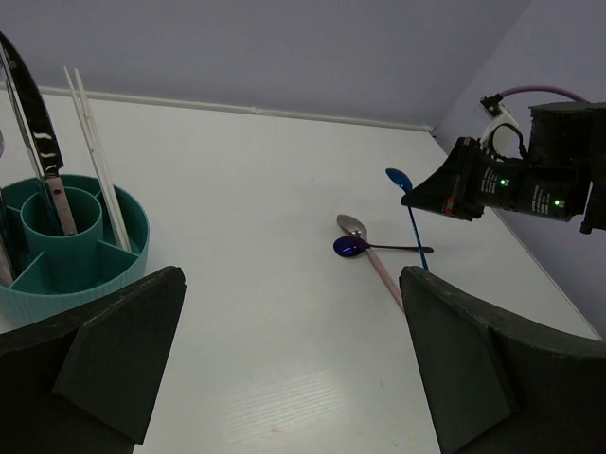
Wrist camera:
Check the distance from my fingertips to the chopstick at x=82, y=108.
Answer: 0.350m
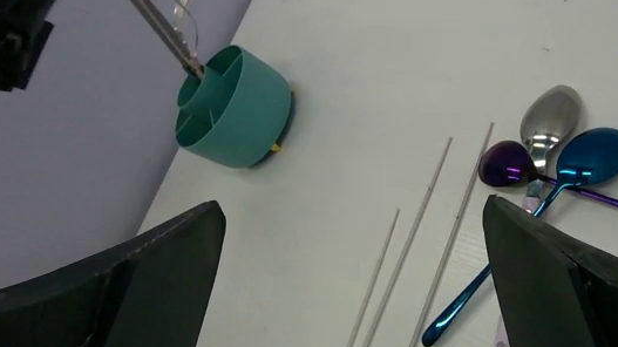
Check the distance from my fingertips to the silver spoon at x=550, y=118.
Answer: 0.243m
